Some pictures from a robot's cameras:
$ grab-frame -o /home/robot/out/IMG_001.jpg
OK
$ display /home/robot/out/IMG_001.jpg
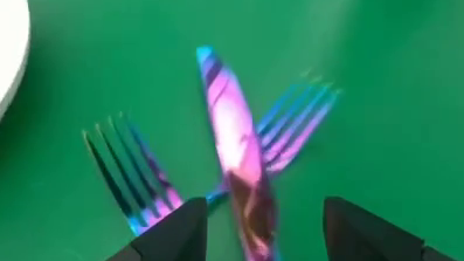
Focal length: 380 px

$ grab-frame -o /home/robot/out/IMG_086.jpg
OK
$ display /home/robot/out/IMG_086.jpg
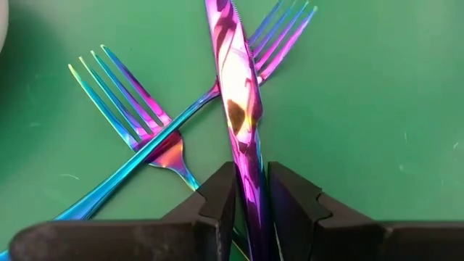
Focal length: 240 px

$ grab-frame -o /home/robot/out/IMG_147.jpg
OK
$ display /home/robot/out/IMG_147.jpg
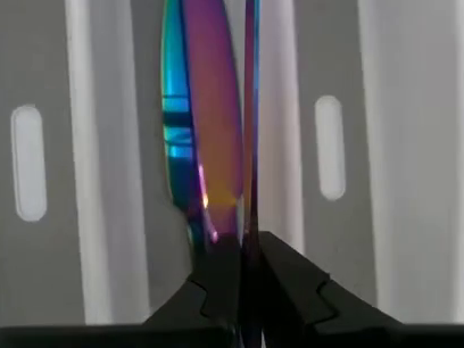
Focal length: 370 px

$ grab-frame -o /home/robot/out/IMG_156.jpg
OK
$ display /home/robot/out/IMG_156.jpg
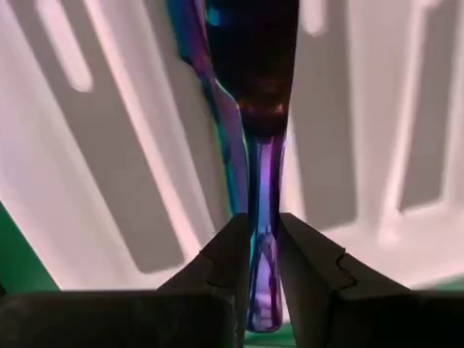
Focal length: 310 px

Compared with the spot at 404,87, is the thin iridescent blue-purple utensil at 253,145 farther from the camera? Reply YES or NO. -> NO
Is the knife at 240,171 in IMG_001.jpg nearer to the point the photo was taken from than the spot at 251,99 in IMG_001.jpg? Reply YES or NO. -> YES
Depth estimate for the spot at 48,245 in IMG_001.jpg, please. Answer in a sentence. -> As far as I can tell, the spot at 48,245 in IMG_001.jpg is 15.5 cm from the camera.
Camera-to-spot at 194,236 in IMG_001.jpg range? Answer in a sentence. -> From where the picture was taken, the spot at 194,236 in IMG_001.jpg is about 8.0 cm away.
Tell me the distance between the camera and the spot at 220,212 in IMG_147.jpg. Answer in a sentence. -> The camera is separated from the spot at 220,212 in IMG_147.jpg by 11.2 cm.
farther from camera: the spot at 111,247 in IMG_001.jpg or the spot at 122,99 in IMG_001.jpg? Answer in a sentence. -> Between the spot at 111,247 in IMG_001.jpg and the spot at 122,99 in IMG_001.jpg, the one lying at greater depth is the spot at 122,99 in IMG_001.jpg.
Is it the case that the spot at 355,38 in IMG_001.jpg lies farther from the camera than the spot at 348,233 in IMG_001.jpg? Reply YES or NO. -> YES
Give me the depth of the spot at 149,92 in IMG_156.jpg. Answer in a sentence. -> Looking through the camera, the spot at 149,92 in IMG_156.jpg is about 16.5 cm away.
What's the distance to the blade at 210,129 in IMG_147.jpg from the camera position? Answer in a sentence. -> The distance from the camera to the blade at 210,129 in IMG_147.jpg is 11.4 cm.
